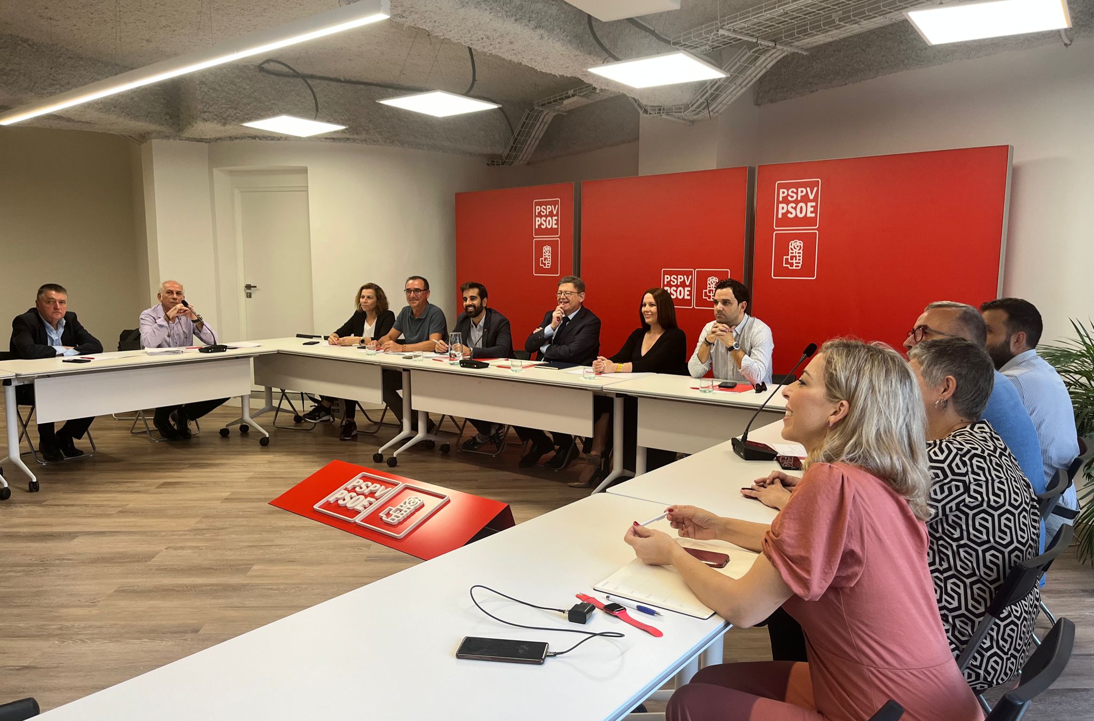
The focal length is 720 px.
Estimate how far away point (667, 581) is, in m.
1.57
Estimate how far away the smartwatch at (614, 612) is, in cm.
144.9
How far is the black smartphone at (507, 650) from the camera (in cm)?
129.5
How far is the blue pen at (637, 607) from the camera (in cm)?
148.7
